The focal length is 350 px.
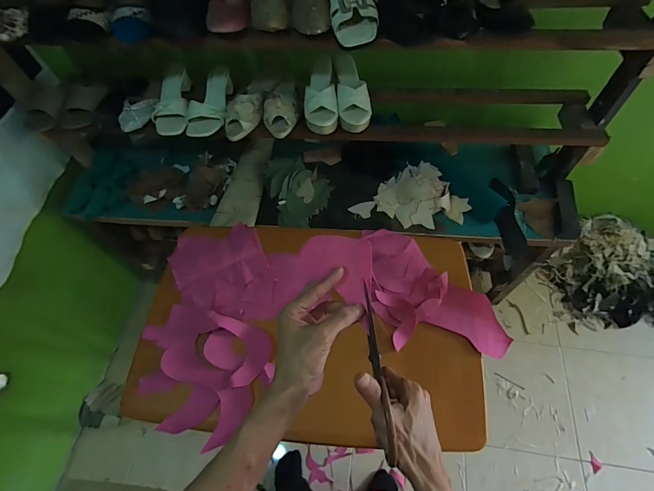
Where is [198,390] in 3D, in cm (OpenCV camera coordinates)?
(-26.3, 29.7, 70.8)

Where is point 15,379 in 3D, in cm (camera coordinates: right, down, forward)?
(-97.2, 41.9, 107.7)

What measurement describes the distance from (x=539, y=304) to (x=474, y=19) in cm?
122.1

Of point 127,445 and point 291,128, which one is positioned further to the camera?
point 127,445

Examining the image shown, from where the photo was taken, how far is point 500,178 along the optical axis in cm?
112.1

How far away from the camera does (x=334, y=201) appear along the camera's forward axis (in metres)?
1.056

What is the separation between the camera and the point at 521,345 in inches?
55.13

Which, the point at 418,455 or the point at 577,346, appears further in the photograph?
the point at 577,346

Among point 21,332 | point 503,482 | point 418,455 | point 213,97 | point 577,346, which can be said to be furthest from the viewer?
point 577,346

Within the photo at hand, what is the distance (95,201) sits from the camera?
3.502ft

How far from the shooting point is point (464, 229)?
3.388 feet

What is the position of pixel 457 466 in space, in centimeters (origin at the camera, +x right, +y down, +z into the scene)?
(45.8, 77.5, 120.9)

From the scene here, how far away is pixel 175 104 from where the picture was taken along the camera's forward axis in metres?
0.891

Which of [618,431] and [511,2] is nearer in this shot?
[511,2]

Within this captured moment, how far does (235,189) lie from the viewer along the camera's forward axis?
1038mm

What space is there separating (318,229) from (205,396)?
51.6 centimetres

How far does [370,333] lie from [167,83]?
0.897m

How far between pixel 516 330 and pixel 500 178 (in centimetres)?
70.6

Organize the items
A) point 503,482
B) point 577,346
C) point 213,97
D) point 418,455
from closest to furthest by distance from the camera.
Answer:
point 418,455 < point 213,97 < point 503,482 < point 577,346

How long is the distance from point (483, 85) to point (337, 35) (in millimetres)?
661

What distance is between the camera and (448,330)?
0.764m

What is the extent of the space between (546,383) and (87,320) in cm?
176.9

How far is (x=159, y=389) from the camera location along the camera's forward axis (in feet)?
2.300
